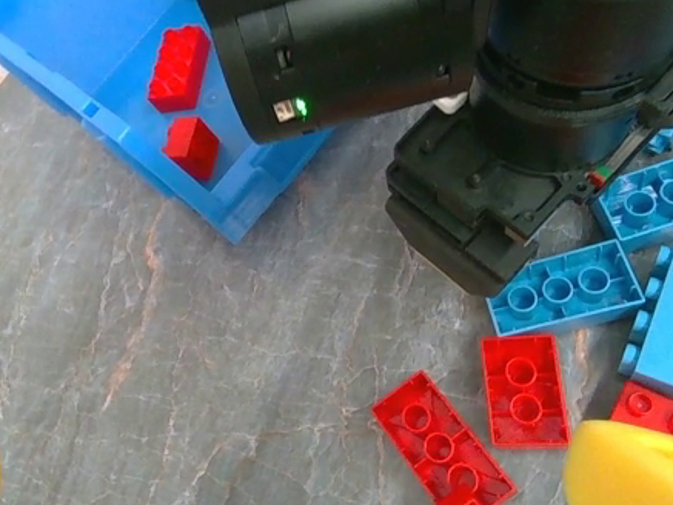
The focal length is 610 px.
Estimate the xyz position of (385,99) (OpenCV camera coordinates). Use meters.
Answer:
(0.012, -0.038, 0.152)

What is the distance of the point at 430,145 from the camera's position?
0.23m

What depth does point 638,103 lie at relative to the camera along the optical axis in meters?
0.18

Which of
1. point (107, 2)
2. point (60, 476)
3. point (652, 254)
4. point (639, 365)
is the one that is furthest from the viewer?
point (107, 2)

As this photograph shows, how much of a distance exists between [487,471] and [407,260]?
0.379ft

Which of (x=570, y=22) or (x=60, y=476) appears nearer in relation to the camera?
(x=570, y=22)

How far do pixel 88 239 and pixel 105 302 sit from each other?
0.06m

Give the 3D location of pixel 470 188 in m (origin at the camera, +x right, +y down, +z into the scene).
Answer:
(0.048, -0.024, 0.227)

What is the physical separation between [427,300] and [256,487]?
133mm

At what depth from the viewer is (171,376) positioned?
0.36 meters

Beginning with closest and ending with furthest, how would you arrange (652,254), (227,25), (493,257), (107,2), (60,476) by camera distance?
(227,25), (493,257), (652,254), (60,476), (107,2)

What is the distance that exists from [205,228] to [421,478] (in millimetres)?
204

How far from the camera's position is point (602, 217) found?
0.996 ft

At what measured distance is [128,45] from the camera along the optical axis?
1.564 ft

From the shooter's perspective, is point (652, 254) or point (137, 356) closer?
point (652, 254)

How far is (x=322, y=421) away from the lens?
322 mm

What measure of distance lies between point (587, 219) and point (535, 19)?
0.19 meters

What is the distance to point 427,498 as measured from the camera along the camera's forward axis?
0.29 m

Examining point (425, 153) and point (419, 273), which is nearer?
point (425, 153)

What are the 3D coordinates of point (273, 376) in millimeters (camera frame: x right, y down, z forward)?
(-36, 69, 339)

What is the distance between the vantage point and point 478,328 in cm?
31.8

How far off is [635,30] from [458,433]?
19.0cm

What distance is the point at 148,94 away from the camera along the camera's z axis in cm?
45.5
